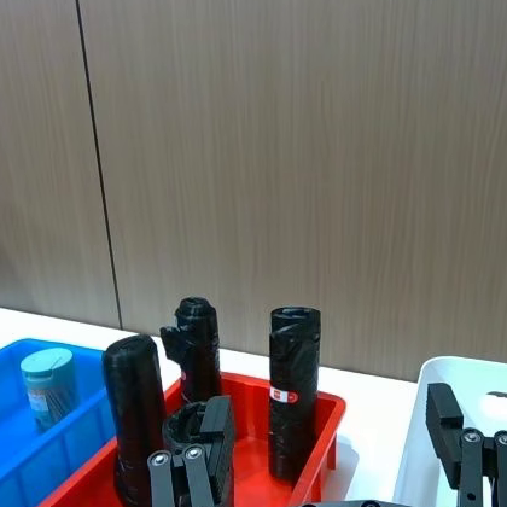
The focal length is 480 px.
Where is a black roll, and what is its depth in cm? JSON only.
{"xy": [295, 326], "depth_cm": 41.3}
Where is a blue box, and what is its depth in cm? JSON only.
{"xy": [29, 460], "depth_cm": 38.5}
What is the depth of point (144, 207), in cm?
66.3
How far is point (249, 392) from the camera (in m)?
0.49
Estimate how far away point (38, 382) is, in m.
0.48
